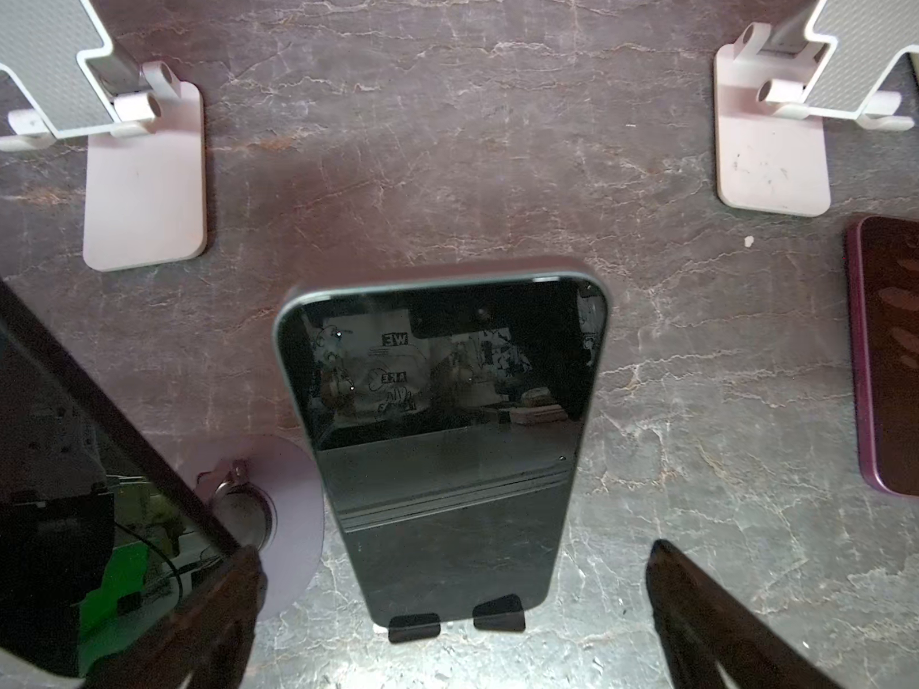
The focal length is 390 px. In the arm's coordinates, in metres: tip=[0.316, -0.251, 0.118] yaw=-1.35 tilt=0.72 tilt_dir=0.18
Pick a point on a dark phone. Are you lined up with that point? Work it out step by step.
Dark phone: at (444, 442)
Where the gripper would land, going straight down: (452, 537)
Error right in the picture ≈ -0.002 m
Error up in the picture ≈ 0.027 m
Picture right, in the arm's axes = (cos(yaw), sin(yaw)) = (cos(-1.35), sin(-1.35)) = (0.219, -0.976)
Picture up, in the arm's axes = (-sin(yaw), cos(yaw)) = (0.976, 0.219)
Move = error right × picture right + error up × picture up = -0.002 × (0.219, -0.976) + 0.027 × (0.976, 0.219) = (0.026, 0.008) m
Target = tip + move = (0.316, -0.251) + (0.026, 0.008) = (0.342, -0.243) m
Distance to move = √(0.026² + 0.008²) = 0.027 m
Lined up (within 0.02 m)? 0.027 ≥ 0.02, so no
